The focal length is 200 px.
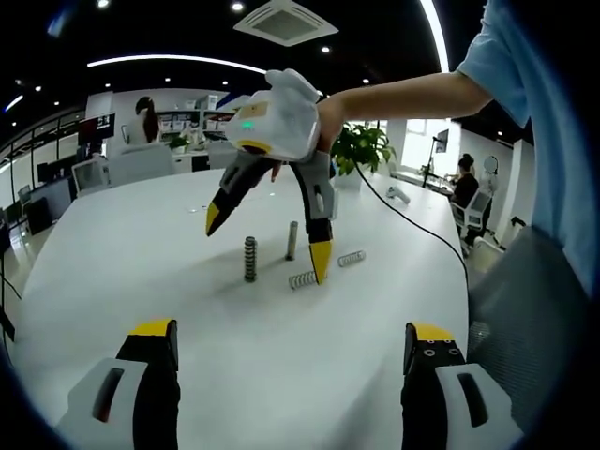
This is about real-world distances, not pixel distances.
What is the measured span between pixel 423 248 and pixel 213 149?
2.415 metres

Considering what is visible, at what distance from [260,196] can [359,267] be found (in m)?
0.401

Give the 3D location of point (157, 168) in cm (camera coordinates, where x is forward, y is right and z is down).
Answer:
(91.9, -81.3, -38.3)

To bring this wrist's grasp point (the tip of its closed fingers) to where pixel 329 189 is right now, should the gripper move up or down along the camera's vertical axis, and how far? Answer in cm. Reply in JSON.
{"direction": "up", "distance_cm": 10.1}

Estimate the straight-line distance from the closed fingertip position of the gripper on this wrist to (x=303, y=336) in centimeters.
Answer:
7.3

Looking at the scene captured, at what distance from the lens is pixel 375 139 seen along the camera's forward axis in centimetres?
72.2

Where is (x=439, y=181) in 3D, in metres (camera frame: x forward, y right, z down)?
(2.590, 2.403, -0.863)

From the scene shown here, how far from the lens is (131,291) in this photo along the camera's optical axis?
179mm

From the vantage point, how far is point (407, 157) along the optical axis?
461.1 centimetres

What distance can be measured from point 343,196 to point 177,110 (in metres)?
5.743

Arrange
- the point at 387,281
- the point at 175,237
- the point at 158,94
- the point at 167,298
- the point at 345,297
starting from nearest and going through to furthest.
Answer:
the point at 167,298 < the point at 345,297 < the point at 387,281 < the point at 175,237 < the point at 158,94

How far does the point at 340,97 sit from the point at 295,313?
265 millimetres

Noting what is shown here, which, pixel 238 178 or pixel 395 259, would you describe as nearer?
pixel 238 178

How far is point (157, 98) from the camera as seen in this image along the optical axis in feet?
11.273

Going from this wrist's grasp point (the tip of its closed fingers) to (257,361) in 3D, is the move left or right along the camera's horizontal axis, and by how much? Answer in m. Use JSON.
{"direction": "left", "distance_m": 0.036}

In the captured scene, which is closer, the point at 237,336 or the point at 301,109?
the point at 301,109

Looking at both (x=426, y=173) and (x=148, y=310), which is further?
(x=426, y=173)

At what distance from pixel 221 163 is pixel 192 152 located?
123.5cm

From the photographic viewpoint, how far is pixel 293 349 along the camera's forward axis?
6.28 inches

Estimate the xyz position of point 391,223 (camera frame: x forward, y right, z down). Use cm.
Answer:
(50.4, 26.6, -2.6)

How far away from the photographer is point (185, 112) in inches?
165.29

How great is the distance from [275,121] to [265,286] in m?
0.184

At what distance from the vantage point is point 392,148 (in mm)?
781

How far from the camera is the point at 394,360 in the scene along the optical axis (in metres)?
0.146

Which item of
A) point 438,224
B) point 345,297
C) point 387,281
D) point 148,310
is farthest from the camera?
point 438,224

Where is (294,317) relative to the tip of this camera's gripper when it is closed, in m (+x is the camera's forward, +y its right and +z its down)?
(0.081, -0.004, 0.031)

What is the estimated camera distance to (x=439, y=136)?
6.881 feet
